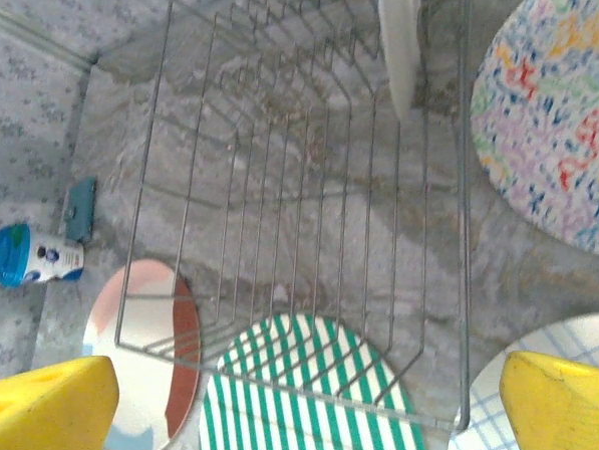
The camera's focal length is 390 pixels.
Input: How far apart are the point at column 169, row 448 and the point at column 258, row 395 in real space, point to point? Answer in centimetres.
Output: I get 16 centimetres.
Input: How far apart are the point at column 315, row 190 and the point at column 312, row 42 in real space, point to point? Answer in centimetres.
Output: I get 19 centimetres.
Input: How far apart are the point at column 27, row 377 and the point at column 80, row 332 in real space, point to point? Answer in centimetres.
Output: I get 63 centimetres.
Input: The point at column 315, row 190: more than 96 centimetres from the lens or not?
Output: No
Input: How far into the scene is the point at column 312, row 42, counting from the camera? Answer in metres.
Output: It's 0.47 metres away.
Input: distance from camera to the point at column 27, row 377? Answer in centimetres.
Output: 8 centimetres from the camera.
